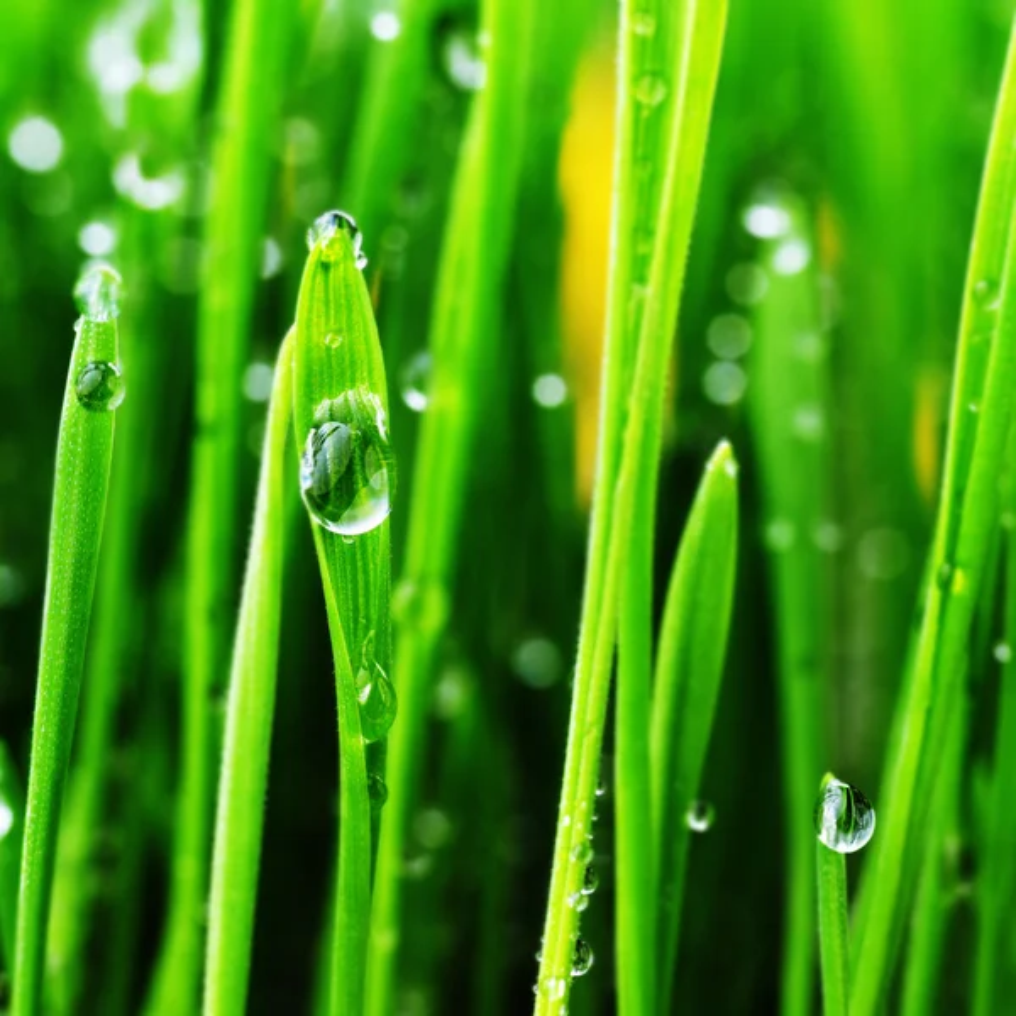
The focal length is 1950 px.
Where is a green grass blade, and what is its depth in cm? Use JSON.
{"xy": [796, 552], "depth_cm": 8.1}
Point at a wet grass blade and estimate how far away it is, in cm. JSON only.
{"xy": [66, 607], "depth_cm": 5.6}
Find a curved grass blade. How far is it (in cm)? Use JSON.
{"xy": [251, 722], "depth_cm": 5.9}
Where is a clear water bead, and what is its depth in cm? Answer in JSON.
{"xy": [347, 464], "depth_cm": 5.5}
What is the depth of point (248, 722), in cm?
5.9
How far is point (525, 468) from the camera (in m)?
0.096
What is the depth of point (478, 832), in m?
0.094
